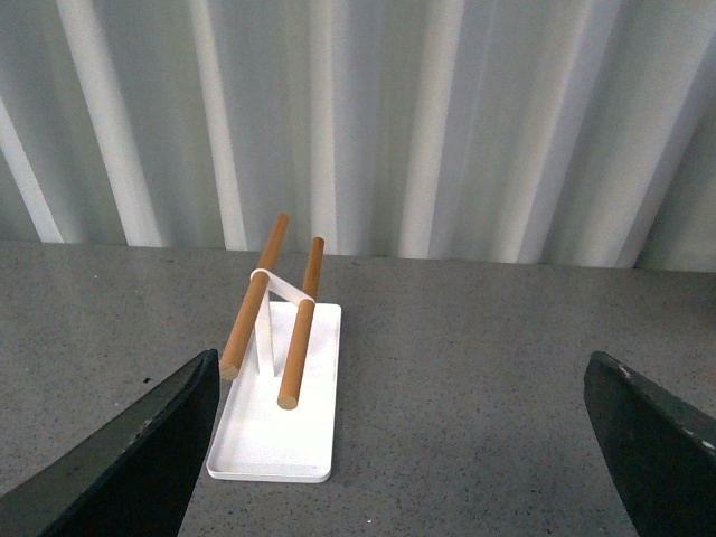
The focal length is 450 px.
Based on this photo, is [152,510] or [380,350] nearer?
[152,510]

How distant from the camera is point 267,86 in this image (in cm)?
59.3

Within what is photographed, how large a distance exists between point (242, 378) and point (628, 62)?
2.033ft

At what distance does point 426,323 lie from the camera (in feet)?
1.90

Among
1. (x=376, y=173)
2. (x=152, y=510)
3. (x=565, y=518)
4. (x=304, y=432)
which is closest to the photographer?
(x=152, y=510)

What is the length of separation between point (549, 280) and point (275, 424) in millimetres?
476

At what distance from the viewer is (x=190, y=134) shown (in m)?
0.63

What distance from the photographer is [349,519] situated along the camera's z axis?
14.03 inches

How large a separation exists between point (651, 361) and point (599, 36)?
0.40m

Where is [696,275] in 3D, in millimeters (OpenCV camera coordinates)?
(556, 1, 725)

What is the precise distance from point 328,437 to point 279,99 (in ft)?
1.45

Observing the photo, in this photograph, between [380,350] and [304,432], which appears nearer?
[304,432]

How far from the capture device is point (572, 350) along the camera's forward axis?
0.55m

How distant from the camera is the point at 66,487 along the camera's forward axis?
2.39 inches

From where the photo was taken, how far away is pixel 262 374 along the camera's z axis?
1.592ft

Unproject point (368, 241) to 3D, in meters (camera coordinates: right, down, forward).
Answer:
(0.018, -0.054, 0.721)

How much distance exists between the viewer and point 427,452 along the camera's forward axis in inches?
16.25

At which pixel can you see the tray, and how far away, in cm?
(274, 432), 42.3 cm
